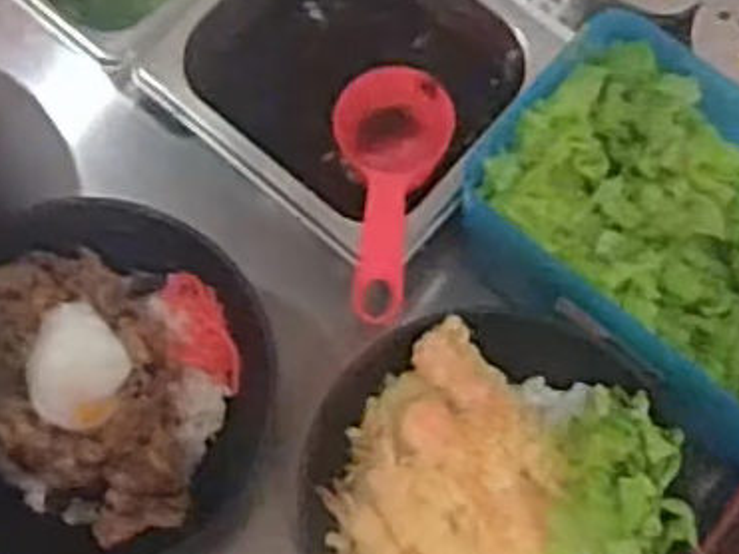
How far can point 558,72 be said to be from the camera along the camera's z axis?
59.8 cm

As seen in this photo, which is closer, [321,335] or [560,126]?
[560,126]

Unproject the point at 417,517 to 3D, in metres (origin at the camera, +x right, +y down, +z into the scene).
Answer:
(0.022, 0.111, 0.555)

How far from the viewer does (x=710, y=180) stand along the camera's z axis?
2.015 ft

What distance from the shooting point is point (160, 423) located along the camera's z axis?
581 millimetres

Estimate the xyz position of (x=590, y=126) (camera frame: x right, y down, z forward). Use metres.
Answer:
(0.107, -0.073, 0.606)

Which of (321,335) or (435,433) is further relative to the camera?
(321,335)

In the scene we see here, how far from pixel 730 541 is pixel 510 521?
0.475ft

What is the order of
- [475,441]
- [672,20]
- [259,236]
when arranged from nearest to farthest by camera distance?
1. [475,441]
2. [672,20]
3. [259,236]

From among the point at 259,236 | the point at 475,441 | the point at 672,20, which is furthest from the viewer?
the point at 259,236

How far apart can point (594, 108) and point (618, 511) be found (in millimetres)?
196

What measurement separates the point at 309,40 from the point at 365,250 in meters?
0.165

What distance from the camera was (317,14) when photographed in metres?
0.697

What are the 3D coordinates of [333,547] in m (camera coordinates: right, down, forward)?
(-0.017, 0.129, 0.568)

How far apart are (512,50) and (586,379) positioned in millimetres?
177

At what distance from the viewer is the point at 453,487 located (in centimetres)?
55.6

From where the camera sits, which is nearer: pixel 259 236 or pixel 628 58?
pixel 628 58

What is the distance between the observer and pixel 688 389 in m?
0.568

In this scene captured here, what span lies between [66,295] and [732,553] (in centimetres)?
37.2

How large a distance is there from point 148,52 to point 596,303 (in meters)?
0.264

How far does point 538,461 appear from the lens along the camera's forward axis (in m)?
0.578

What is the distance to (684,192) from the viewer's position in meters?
0.614

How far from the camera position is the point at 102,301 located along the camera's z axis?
59.5 centimetres
